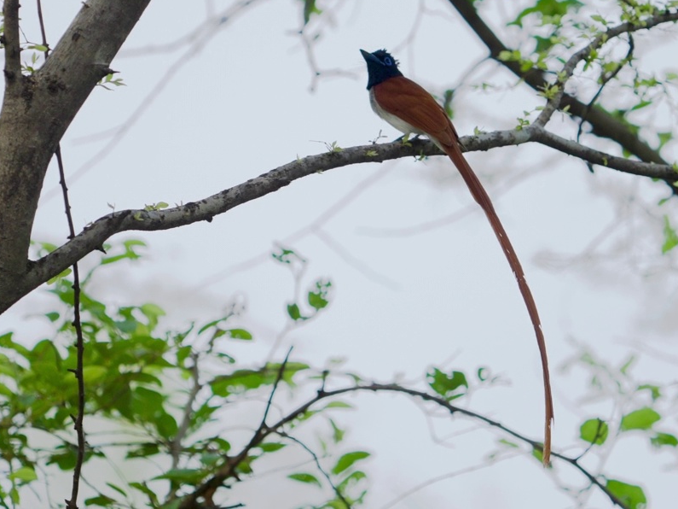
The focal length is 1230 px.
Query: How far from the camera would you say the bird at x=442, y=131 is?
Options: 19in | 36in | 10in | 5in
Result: 36in
